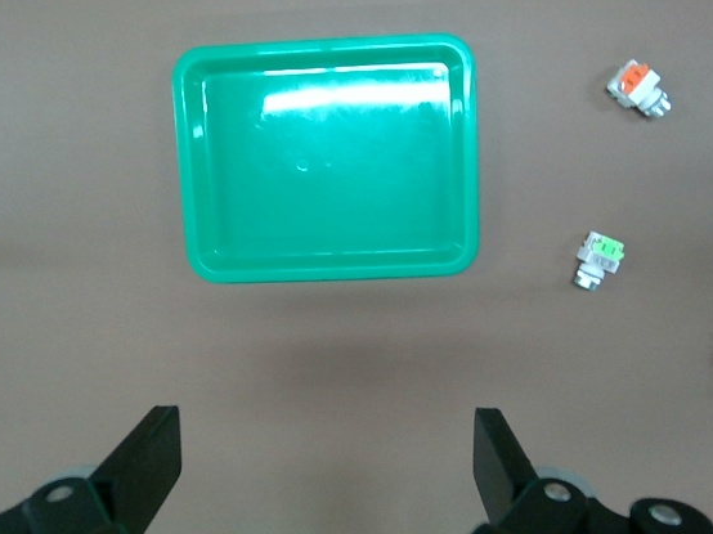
**Question:** How far do I shift left or right to line up with the green plastic tray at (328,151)?
a: 0.03 m to the right
b: 0.03 m to the left
**Answer:** b

**Question:** Say whether I should move up or down, in my camera's view, to point at the green plastic tray.
a: down
b: up
**Answer:** b

